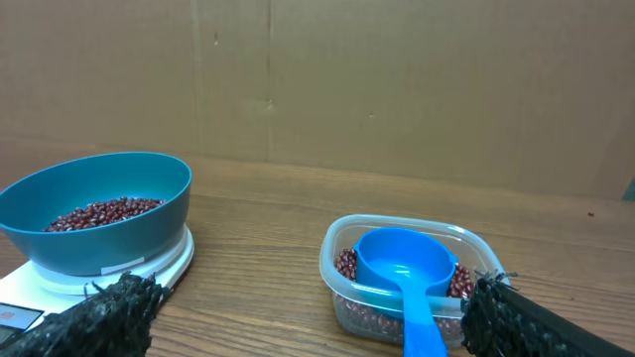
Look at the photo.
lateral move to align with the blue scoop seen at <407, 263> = Right by 94 mm.
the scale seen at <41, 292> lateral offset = Left by 253 mm.
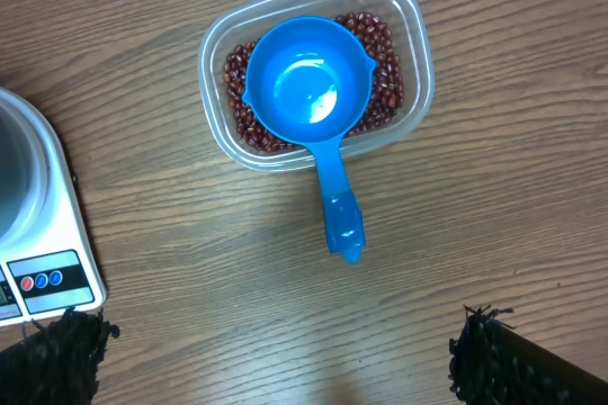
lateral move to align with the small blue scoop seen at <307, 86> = Right by 18 mm.
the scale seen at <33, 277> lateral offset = Left by 233 mm.
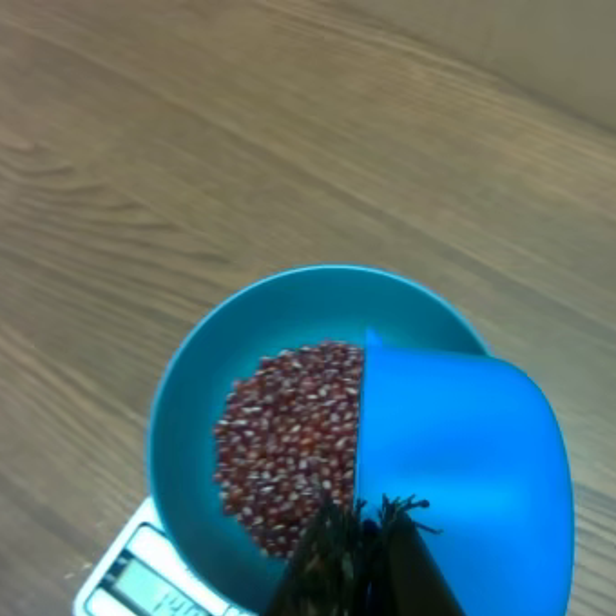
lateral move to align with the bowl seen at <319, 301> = Left by 32 mm.
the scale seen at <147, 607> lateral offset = Left by 125 mm.
